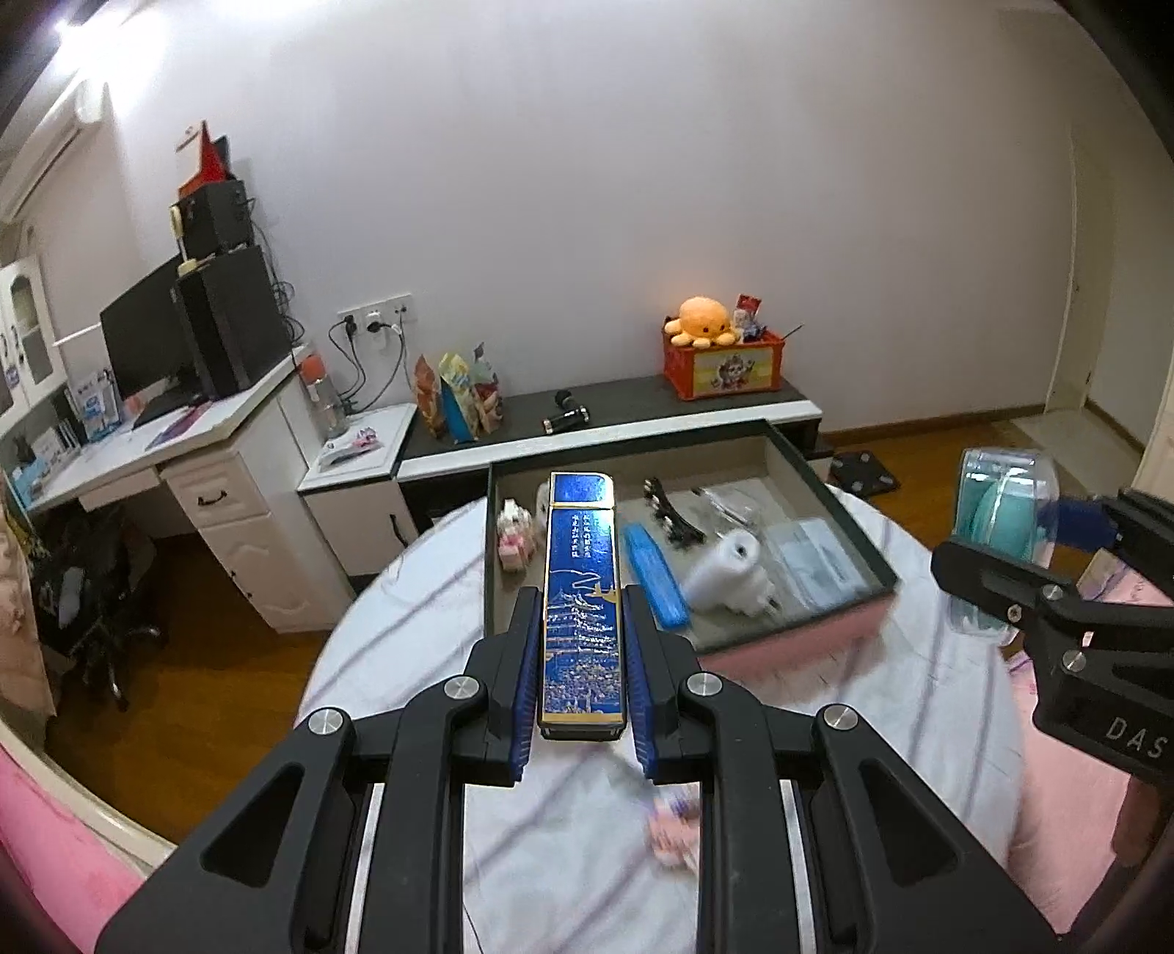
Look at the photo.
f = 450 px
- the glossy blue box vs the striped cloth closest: glossy blue box
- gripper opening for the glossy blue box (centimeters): 2
